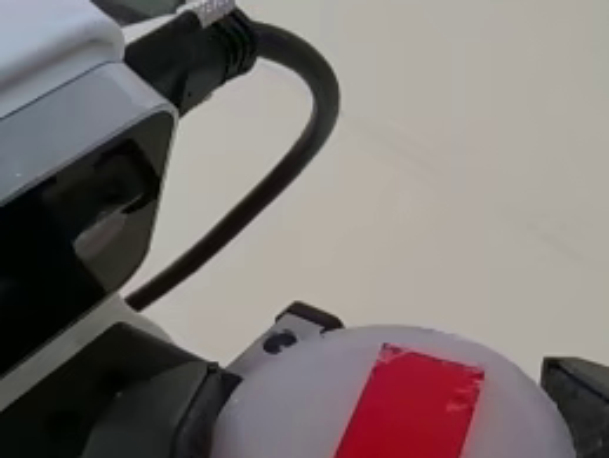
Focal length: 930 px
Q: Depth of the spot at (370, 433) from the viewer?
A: I'd say 8.7 cm.
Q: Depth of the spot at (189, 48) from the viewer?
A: I'd say 14.7 cm.
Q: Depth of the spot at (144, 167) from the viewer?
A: I'd say 11.9 cm.
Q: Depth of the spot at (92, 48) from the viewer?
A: I'd say 11.6 cm.
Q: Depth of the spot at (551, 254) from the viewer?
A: I'd say 42.7 cm.
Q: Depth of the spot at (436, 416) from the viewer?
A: I'd say 8.8 cm.
